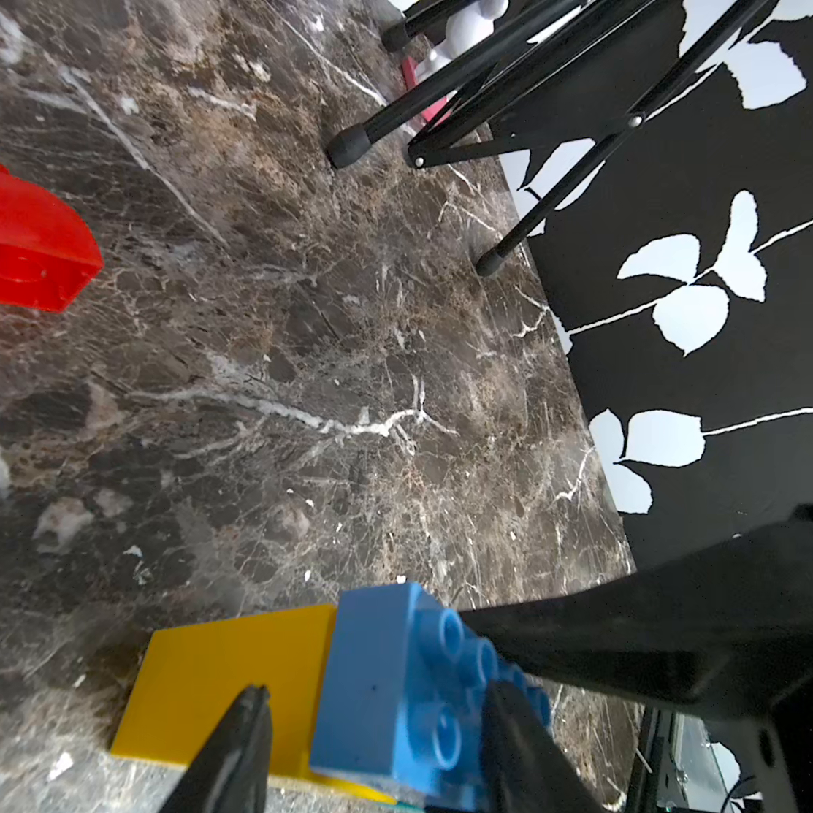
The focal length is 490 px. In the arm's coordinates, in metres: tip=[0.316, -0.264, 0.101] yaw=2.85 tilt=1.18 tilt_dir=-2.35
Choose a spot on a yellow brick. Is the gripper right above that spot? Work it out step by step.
Yellow brick: at (210, 683)
Going straight down, the gripper lands at: (368, 703)
Offset right in the picture ≈ -0.006 m
Offset up in the picture ≈ 0.005 m
Picture right, in the arm's axes = (cos(yaw), sin(yaw)) = (cos(2.85), sin(2.85)) = (-0.958, 0.287)
Picture up, in the arm's axes = (-sin(yaw), cos(yaw)) = (-0.287, -0.958)
Move = offset right · picture right + offset up · picture up = -0.006 · (-0.958, 0.287) + 0.005 · (-0.287, -0.958) = (0.004, -0.007) m
New position = tip + move = (0.316, -0.264) + (0.004, -0.007) = (0.320, -0.271) m
Length of the move = √(0.004² + (-0.007)²) = 0.008 m
Lined up (within 0.02 m)? 0.008 < 0.02, so yes
